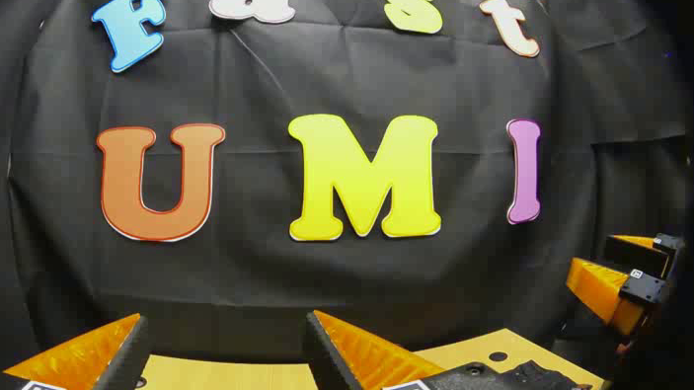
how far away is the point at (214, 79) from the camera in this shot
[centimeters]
From the lens, the point at (214, 79) is about 60.0 centimeters away.
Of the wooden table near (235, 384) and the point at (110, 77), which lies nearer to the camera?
For the wooden table near (235, 384) versus the point at (110, 77), closer to the camera is the wooden table near (235, 384).
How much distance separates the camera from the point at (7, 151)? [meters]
Looking through the camera, the point at (7, 151) is about 0.417 meters away.
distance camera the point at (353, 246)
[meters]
Measured from the camera, the point at (353, 246) is 0.644 meters away.
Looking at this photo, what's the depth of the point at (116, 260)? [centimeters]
In this image, the depth of the point at (116, 260) is roughly 53.2 centimeters.
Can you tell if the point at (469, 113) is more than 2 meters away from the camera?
No
